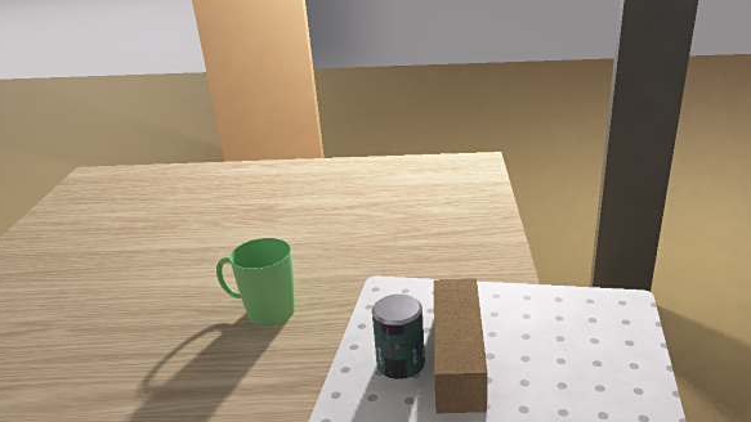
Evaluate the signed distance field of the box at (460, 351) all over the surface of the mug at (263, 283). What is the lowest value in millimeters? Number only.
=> 236
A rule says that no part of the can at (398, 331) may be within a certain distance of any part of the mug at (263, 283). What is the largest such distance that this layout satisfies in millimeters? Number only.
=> 188
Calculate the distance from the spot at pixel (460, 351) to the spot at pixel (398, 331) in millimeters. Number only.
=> 92
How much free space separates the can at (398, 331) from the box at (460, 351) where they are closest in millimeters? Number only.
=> 16
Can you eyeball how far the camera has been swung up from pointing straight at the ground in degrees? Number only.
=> 63
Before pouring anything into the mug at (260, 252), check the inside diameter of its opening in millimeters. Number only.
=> 96
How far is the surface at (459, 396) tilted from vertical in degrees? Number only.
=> 0
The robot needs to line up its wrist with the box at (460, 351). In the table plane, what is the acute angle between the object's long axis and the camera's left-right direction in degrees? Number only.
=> 86
